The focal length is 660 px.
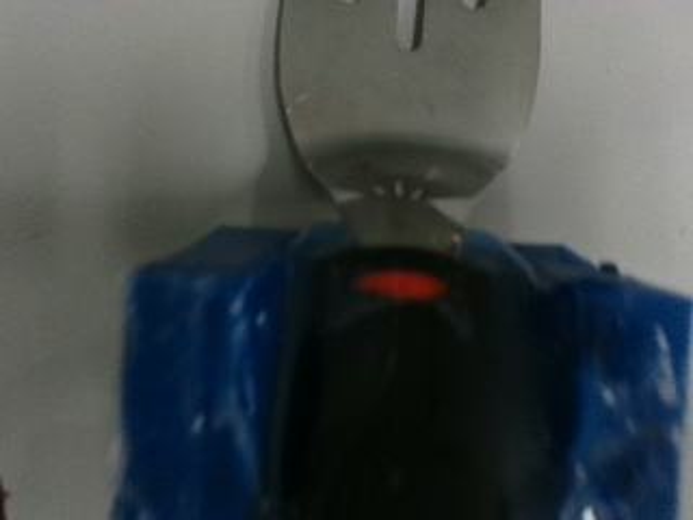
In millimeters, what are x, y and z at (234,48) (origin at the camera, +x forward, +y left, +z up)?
(111, 21, 35)

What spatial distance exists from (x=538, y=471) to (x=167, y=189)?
7.4 centimetres

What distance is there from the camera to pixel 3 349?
0.102 metres

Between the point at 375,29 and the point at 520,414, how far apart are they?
0.216 ft

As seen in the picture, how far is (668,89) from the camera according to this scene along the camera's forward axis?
0.110 m

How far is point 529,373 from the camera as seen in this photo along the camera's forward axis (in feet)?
0.204

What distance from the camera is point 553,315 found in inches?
2.43

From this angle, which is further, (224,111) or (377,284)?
(224,111)

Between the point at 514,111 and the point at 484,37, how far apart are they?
0.041ft

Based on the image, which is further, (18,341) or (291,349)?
(18,341)

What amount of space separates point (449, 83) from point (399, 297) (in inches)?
1.85

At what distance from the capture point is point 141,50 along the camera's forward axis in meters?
0.111

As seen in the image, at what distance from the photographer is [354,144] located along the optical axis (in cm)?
10.0

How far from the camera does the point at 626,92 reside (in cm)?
11.0

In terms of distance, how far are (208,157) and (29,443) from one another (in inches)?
2.03

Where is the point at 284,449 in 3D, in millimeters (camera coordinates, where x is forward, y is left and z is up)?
(61, 7, -18)

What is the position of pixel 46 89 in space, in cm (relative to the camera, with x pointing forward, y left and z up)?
(10.9, 5.1, 2.8)

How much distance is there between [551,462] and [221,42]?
8.6 cm

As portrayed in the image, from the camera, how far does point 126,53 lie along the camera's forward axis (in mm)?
111

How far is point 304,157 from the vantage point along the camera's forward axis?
101mm
